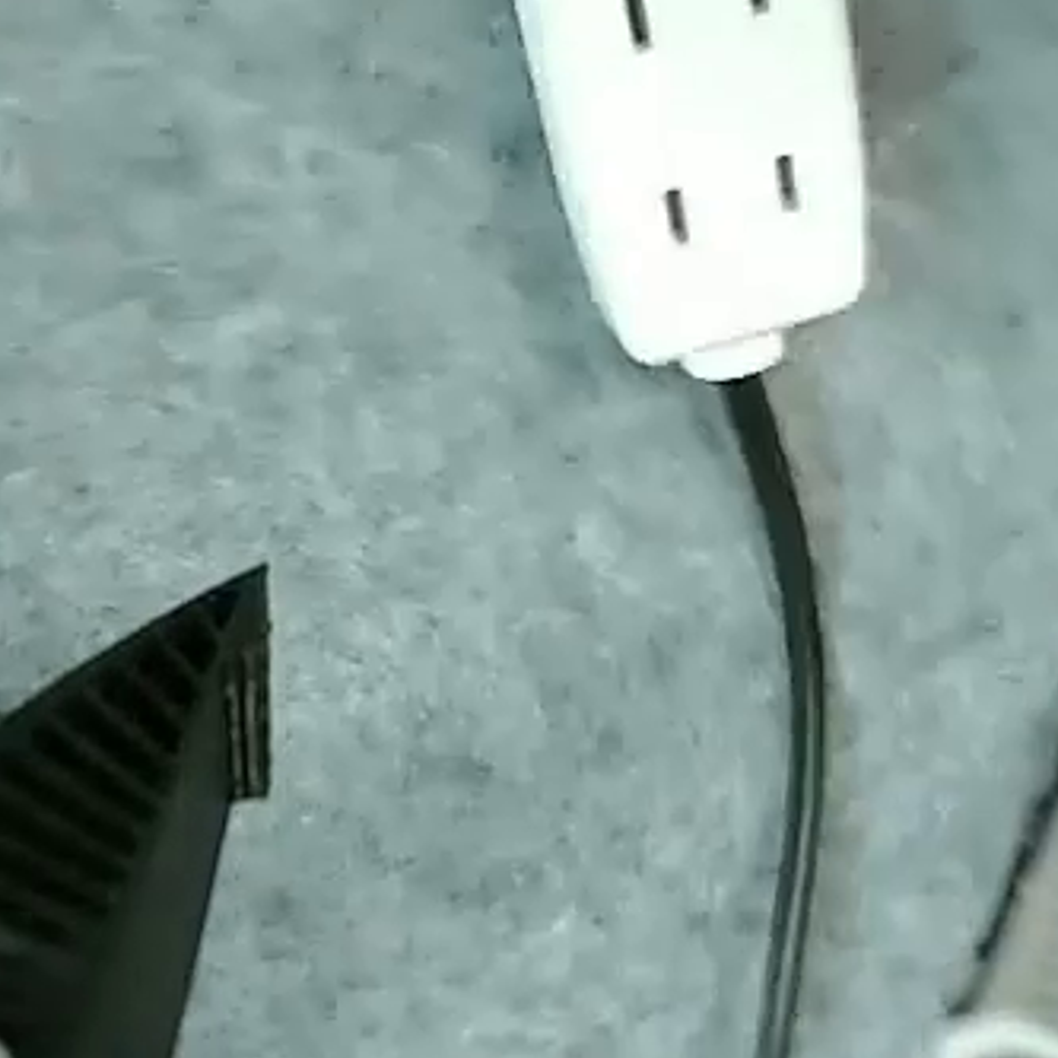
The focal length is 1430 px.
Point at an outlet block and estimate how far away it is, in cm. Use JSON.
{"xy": [694, 147], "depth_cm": 14.8}
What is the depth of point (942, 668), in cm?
19.7
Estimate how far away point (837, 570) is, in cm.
19.0
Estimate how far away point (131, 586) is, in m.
0.19
